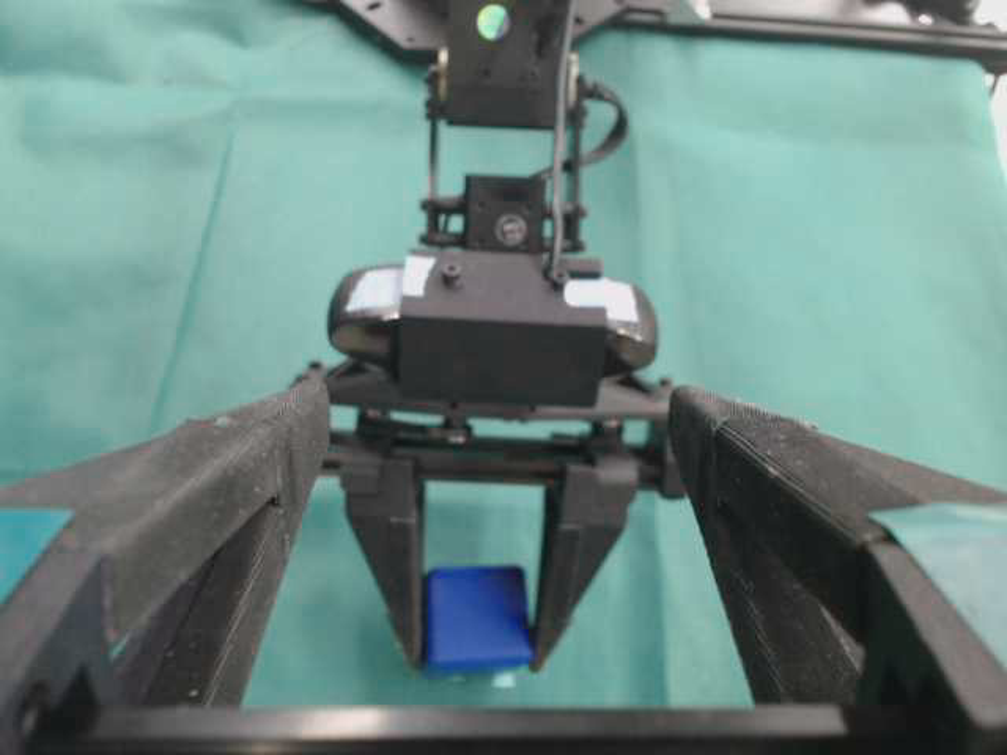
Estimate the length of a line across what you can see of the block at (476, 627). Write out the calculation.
Physical size ≈ 4.2 cm
Edges: (475, 566), (477, 673)
Size in pixels = √((477 - 475)² + (673 - 566)²) = 107 px
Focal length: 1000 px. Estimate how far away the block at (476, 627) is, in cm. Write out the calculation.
Distance = focal length · physical size / size in pixels = 1000 · 4.2 / 107 = 39.3 cm
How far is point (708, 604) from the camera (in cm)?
45.0
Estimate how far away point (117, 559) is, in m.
0.09
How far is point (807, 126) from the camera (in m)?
0.63
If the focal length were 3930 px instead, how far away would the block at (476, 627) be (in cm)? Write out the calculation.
Distance = focal length · physical size / size in pixels = 3930 · 4.2 / 107 = 154.3 cm
